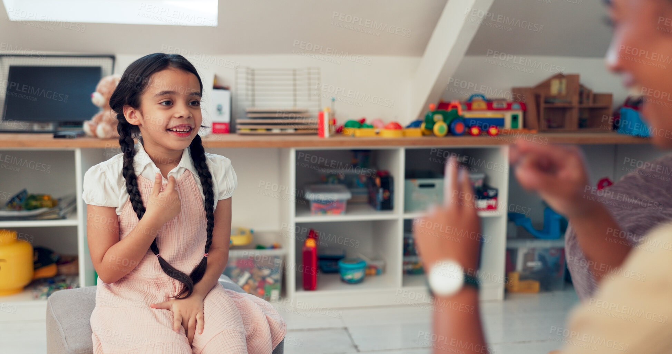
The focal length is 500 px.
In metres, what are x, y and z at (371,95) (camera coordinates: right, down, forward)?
(0.19, -0.44, 2.73)

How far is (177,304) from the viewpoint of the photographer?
1.10m

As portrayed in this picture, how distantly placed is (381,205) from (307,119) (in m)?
0.56

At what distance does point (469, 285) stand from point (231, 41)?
229cm

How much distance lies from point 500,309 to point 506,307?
40mm

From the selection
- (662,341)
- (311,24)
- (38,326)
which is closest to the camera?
(662,341)

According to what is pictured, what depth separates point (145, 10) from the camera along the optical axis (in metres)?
2.43

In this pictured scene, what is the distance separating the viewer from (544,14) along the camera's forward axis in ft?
8.36

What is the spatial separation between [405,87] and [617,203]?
1.62m

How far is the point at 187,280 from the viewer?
1.14 meters

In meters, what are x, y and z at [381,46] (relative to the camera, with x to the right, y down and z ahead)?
(0.24, -0.69, 2.64)

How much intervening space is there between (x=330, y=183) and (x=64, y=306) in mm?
1595

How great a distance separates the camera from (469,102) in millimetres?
2576

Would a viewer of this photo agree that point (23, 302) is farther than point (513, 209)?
No

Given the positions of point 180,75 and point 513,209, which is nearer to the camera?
point 180,75

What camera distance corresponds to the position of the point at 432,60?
8.17 ft

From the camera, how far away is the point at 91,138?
209 centimetres

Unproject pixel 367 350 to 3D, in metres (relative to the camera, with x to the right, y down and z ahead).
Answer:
(0.12, 0.64, 1.87)

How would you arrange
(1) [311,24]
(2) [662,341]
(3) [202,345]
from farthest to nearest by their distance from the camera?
(1) [311,24] → (3) [202,345] → (2) [662,341]

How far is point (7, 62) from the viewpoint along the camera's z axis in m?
2.43

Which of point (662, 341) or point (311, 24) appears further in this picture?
point (311, 24)

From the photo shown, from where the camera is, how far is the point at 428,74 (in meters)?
2.53

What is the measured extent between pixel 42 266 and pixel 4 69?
3.19 feet
